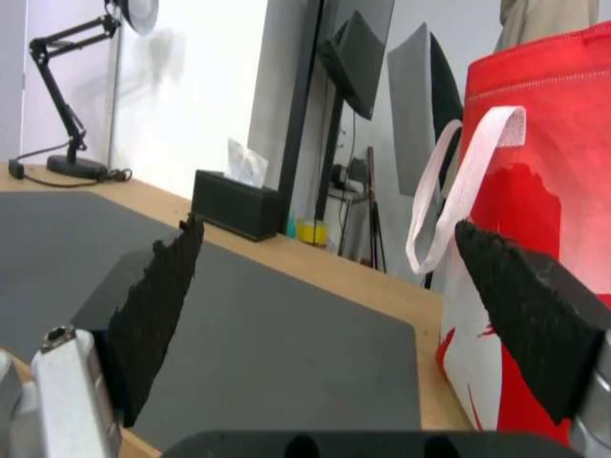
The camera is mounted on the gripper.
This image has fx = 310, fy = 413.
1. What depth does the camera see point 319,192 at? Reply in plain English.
Somewhere near 59.4 in.
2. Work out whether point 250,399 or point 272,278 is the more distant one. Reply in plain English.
Point 272,278 is further away.
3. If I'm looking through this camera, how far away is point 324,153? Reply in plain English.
Roughly 58.5 in from the viewpoint.
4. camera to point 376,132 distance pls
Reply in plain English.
Roughly 116.6 in.
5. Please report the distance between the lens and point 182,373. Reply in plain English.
It's about 12.3 in away.
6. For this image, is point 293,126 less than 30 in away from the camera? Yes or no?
No.
